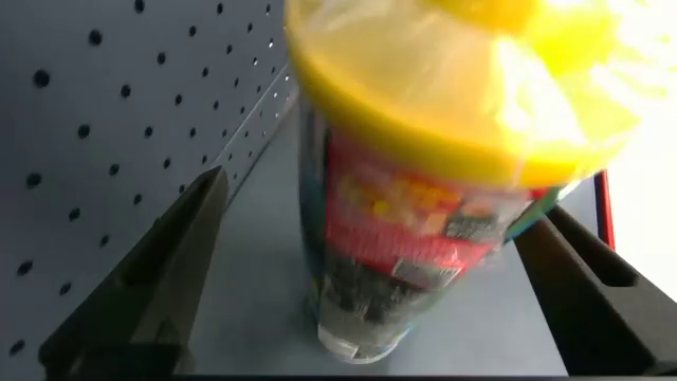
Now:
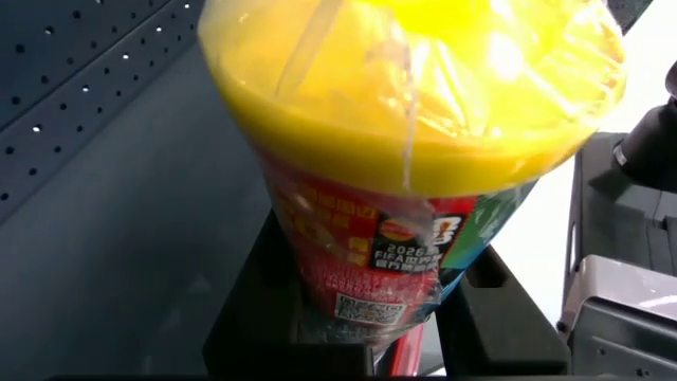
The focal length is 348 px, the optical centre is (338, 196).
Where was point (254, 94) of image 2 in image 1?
moved
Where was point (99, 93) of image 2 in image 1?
[236, 162]
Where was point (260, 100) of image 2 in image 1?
moved
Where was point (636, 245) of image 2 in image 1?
out of view
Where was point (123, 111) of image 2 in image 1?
[251, 176]
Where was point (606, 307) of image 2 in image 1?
out of view
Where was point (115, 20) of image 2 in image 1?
[255, 80]
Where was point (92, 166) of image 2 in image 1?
[235, 248]
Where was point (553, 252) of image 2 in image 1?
out of view
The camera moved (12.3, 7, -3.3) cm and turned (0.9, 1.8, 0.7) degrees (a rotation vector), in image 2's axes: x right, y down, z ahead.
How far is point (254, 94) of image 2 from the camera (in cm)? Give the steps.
Same point in image 1: it moved, so can't triangulate
Depth by eye ~ 5.0 cm
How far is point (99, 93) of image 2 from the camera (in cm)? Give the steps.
Same point in image 1: (236, 162)
Lens distortion: small
With the camera's turn undone = (236, 162) rotated by (-0.9, -1.8, -0.7) degrees = (224, 169)
Disparity in x = 224 - 99 = 125 px
Pixels from centre = 224 - 338 = -114 px
Depth = (focal length * move right - pixels from centre * move ahead) / disparity = (348 * 12.3 - (-114) * (-3.3)) / 125 = (4280.4 - 376.2) / 125 = 3904.2 / 125 = 31.2 cm
